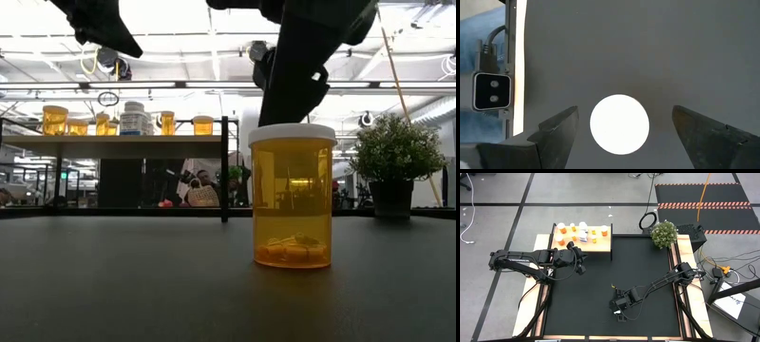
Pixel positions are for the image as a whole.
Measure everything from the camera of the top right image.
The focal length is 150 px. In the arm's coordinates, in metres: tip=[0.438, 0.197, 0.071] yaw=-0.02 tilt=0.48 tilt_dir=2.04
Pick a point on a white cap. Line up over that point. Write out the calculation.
White cap: pixel (619, 124)
Going straight down, the gripper lands at: (627, 109)
Offset right in the picture ~ -0.006 m
Offset up in the picture ~ -0.011 m
Picture right, in the arm's axes = (cos(yaw), sin(yaw)) = (cos(-0.02), sin(-0.02)) = (1.000, -0.020)
Picture up, in the arm's axes = (-sin(yaw), cos(yaw)) = (0.020, 1.000)
Move = offset right * picture right + offset up * picture up = -0.006 * (1.000, -0.020) + (-0.011) * (0.020, 1.000) = (-0.006, -0.011) m
Goal = tip + move = (0.438, 0.197) + (-0.006, -0.011) = (0.432, 0.186) m
Length of the move = sqrt((-0.006)**2 + (-0.011)**2) = 0.013 m
Lined up before moving (within 0.02 m)? 0.013 < 0.02, so yes
